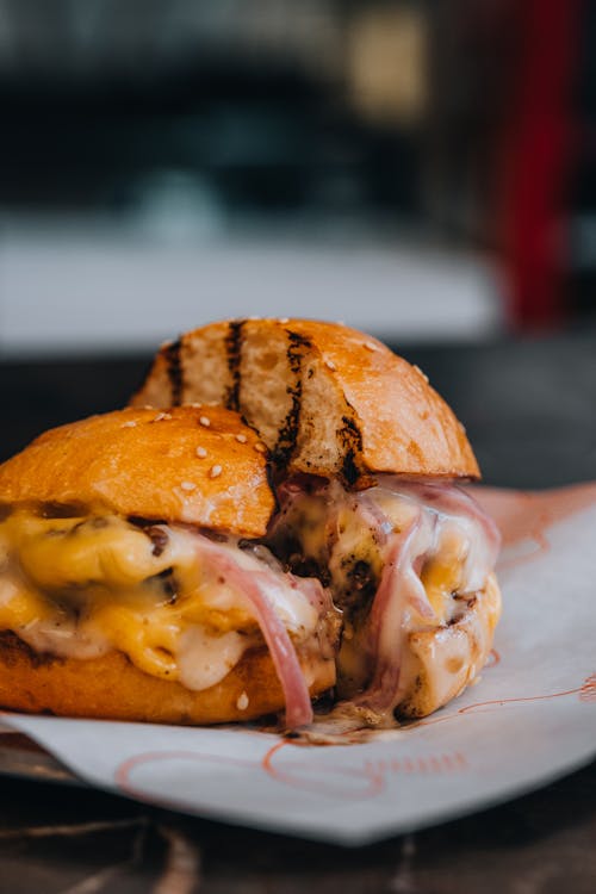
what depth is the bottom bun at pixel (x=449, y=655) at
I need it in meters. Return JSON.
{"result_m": 0.471}

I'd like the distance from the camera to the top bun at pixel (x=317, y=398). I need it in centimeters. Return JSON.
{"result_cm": 49.4}

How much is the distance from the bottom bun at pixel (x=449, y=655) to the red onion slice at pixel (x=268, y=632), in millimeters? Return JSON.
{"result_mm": 52}

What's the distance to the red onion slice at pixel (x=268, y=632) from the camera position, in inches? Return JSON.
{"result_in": 17.9}

